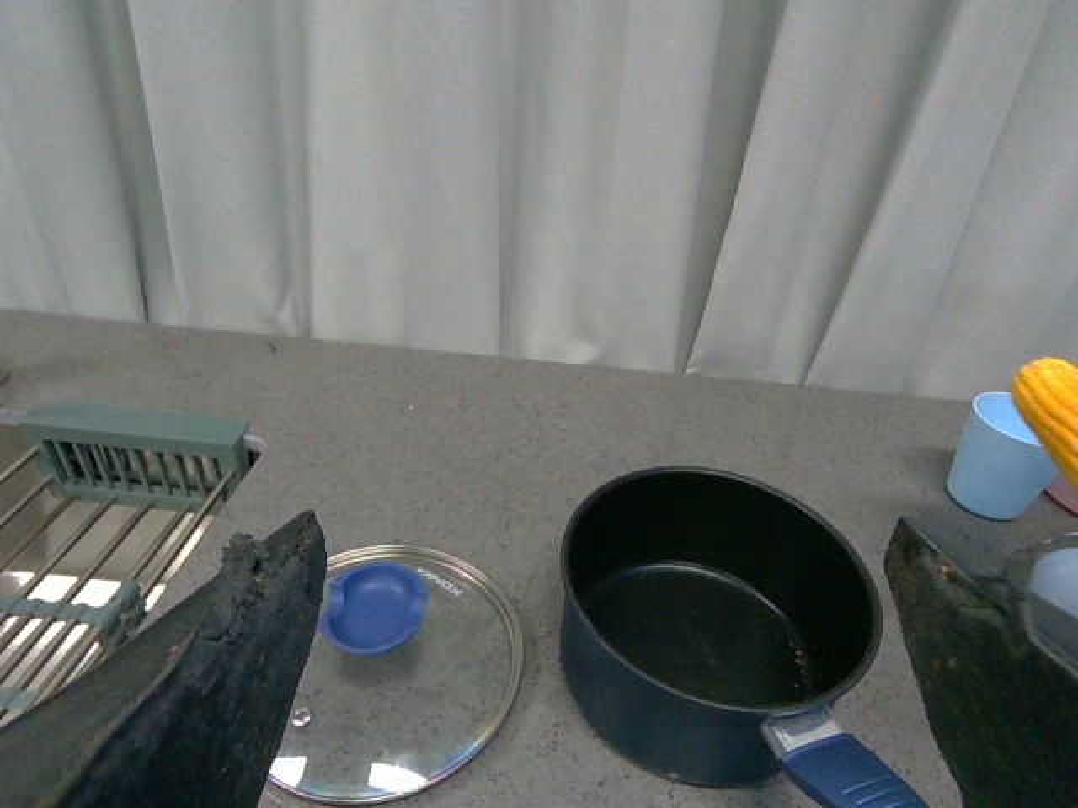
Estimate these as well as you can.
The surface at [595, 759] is 0 mm above the table.
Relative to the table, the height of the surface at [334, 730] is 0 mm.
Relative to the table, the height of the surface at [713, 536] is 41 mm.
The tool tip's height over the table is 278 mm.
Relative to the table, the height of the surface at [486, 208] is 159 mm.
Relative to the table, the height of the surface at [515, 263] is 101 mm.
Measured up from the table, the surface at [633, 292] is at 90 mm.
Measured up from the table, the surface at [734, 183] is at 198 mm.
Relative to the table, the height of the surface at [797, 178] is 211 mm.
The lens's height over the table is 349 mm.
